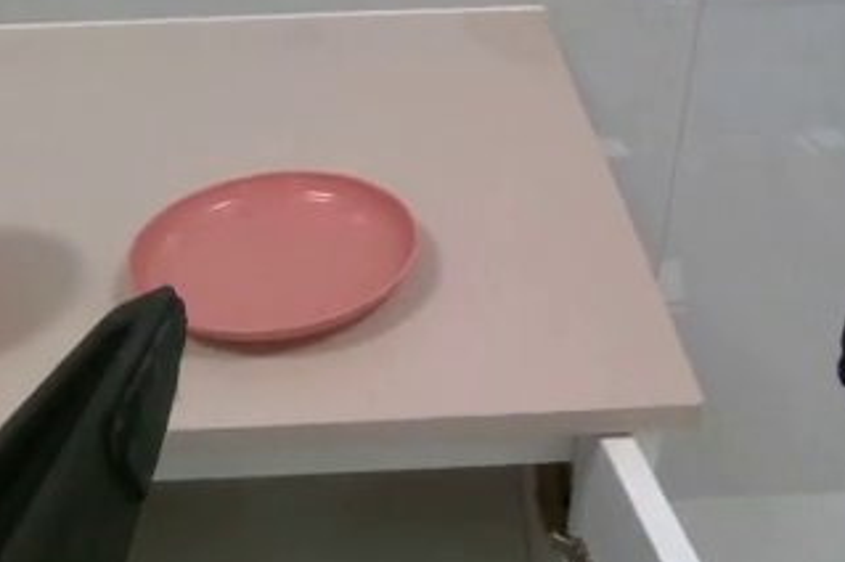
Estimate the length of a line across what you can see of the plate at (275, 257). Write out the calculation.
Physical span ~ 16.6 cm
Endpoints: (131, 257), (414, 257)
Span in the image = 414 - 131 = 283 px
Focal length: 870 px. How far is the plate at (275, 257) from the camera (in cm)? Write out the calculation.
Distance = focal length * physical span / span in the image = 870 * 16.6 / 283 = 51.0 cm
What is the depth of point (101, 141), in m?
0.646
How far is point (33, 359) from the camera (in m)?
0.461
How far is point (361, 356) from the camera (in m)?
0.454
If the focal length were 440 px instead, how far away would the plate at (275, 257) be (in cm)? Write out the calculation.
Distance = focal length * physical span / span in the image = 440 * 16.6 / 283 = 25.8 cm
